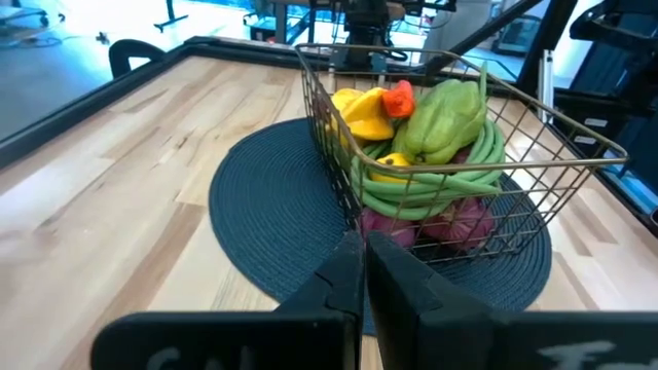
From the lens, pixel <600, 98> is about 72.9 centimetres away.
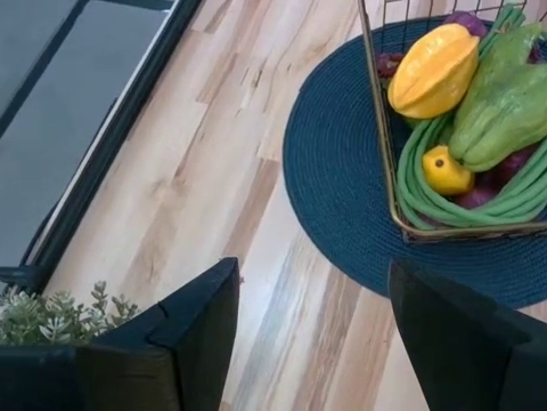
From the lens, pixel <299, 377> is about 37.2 centimetres away.
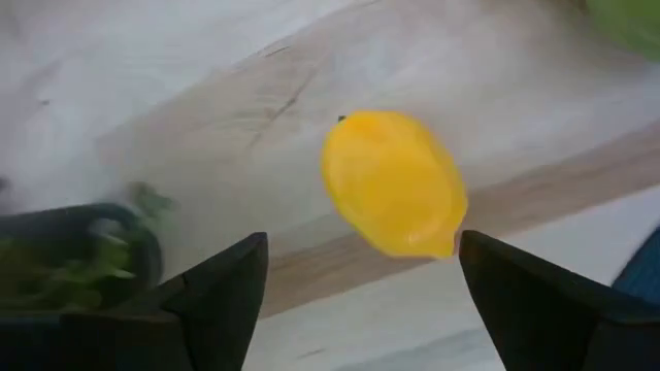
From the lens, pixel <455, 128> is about 16.0 centimetres away.
